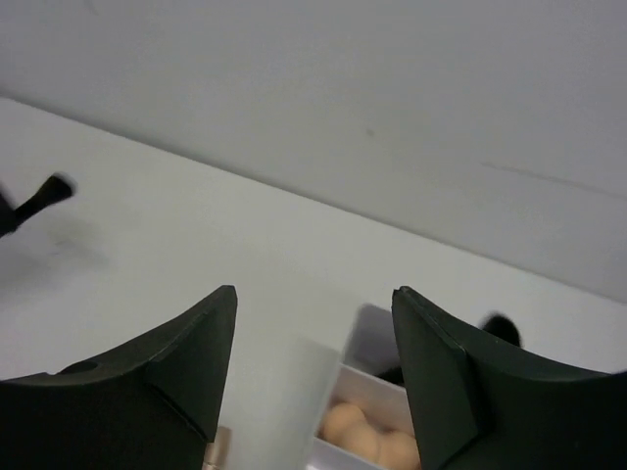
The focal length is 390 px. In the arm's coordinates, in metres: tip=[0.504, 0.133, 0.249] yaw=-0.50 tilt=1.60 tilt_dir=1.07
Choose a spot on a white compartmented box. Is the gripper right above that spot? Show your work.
White compartmented box: pixel (370, 352)
Spot straight below the gripper: (299, 462)
Offset right in the image ≈ 0.060 m
Offset up in the image ≈ 0.072 m
Image right, in the arm's axes = (cos(yaw), sin(yaw)) = (cos(-0.50), sin(-0.50)) = (0.878, -0.479)
Image up, in the arm's axes = (-sin(yaw), cos(yaw)) = (0.479, 0.878)
Move = offset right * image right + offset up * image up = 0.060 * (0.878, -0.479) + 0.072 * (0.479, 0.878) = (0.087, 0.034) m
New position = tip + move = (0.504, 0.133) + (0.087, 0.034) = (0.591, 0.167) m
Distance to move = sqrt(0.087^2 + 0.034^2) = 0.093 m
Lined up (within 0.02 m)? 0.093 >= 0.02, so no
